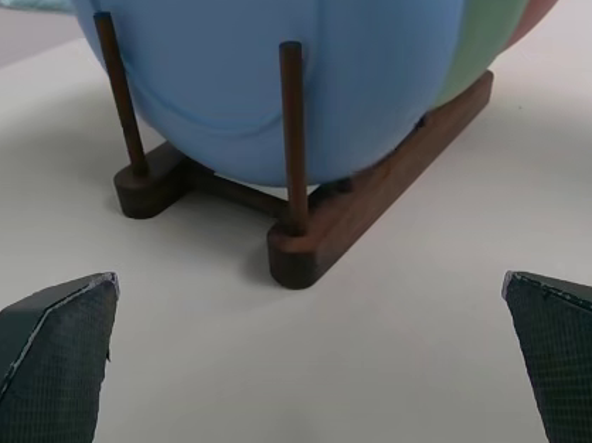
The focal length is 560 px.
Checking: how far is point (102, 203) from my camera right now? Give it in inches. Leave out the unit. 11.5
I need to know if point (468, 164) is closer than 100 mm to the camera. No.
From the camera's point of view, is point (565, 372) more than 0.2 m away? No.
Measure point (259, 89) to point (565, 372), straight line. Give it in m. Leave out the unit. 0.156
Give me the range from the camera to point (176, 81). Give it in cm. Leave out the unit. 23.8
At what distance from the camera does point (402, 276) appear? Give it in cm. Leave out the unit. 24.0
